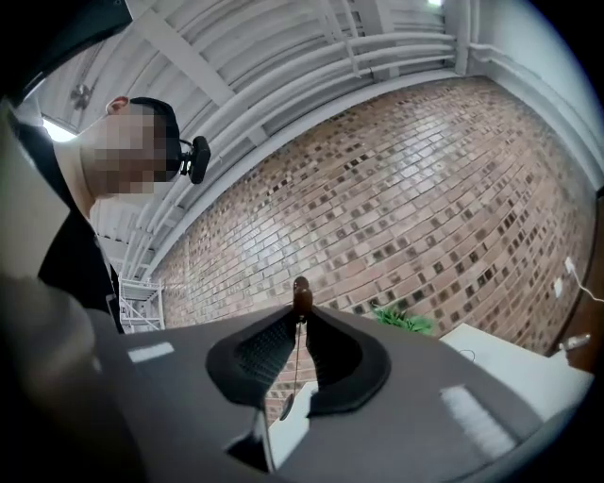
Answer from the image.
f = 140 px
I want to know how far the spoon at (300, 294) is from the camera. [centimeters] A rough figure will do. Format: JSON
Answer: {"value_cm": 10}
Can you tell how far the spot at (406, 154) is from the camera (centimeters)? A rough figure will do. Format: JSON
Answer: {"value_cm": 66}
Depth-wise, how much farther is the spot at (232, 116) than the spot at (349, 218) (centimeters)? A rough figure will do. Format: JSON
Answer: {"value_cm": 31}
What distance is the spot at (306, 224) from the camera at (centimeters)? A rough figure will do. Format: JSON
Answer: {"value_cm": 81}
